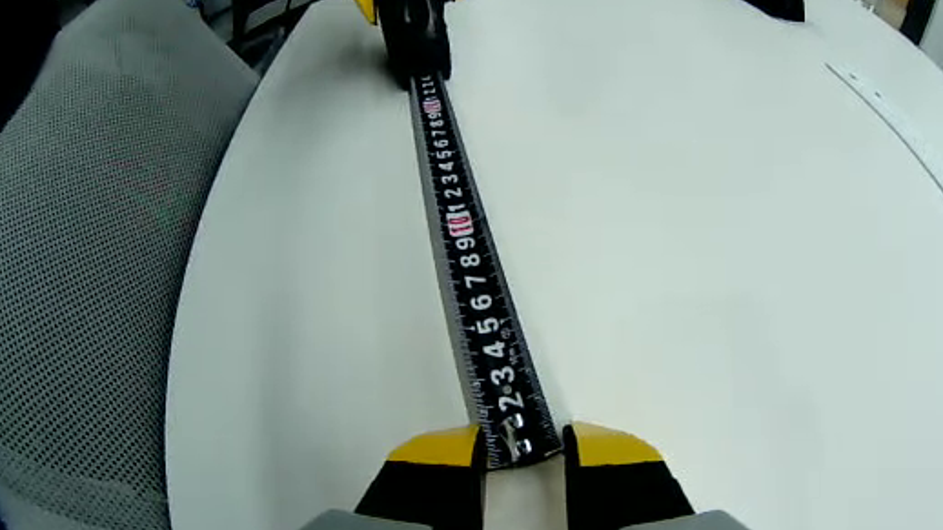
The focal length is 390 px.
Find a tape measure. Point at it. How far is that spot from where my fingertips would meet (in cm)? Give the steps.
Where the fingertips would meet: pixel (525, 419), depth ~ 12.5 cm
Tape measure: pixel (496, 370), depth ~ 13.1 cm
Forward = object depth - fingertip depth = 13.1 - 12.5 = 0.6 cm
Right of the fingertips ~ -1.0 cm
Down from the fingertips ~ -1.7 cm
Total distance = sqrt(forward**2 + right**2 + down**2) = sqrt(0.6**2 + (-1.0)**2 + (-1.7)**2) = 2.1 cm
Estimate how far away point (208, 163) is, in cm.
24.6
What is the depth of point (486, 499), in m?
0.113
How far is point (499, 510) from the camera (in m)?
0.111
